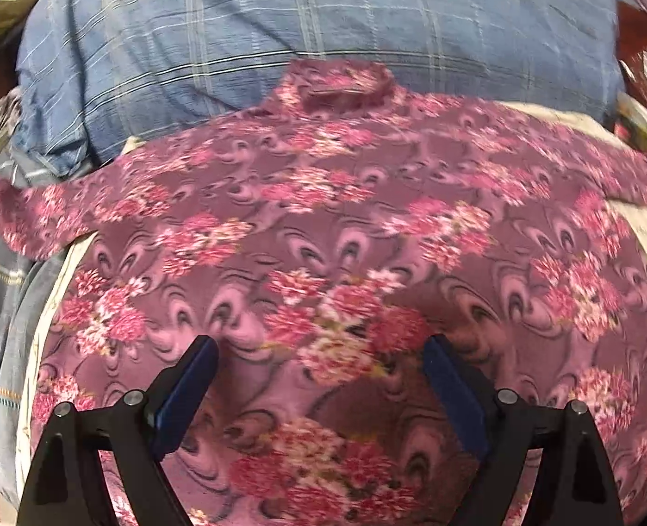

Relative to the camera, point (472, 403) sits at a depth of 67 millimetres.
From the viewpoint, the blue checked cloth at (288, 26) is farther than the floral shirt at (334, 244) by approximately 126 millimetres.
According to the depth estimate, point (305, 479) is 80 millimetres from the camera.
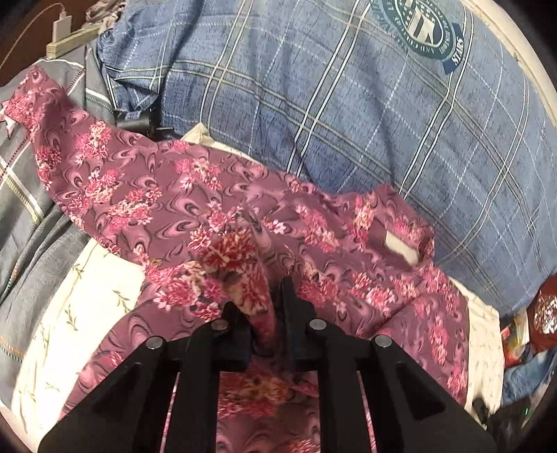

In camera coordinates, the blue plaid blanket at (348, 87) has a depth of 228 millimetres.
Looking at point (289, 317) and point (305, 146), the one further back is point (305, 146).
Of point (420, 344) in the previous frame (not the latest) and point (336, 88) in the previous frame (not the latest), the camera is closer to point (420, 344) in the previous frame (not the latest).
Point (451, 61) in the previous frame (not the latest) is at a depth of 294 millimetres.
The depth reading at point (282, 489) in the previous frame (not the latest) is 78 millimetres.
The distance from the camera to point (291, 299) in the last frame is 95 millimetres.
